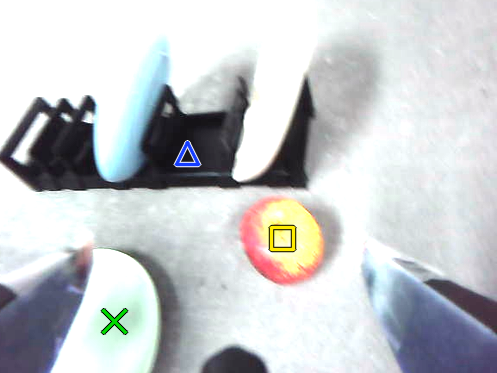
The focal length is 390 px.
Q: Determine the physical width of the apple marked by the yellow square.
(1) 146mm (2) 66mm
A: 2
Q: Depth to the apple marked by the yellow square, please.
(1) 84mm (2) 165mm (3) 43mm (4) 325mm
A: 4
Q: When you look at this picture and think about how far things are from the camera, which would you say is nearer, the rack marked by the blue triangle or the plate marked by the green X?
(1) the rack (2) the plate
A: 2
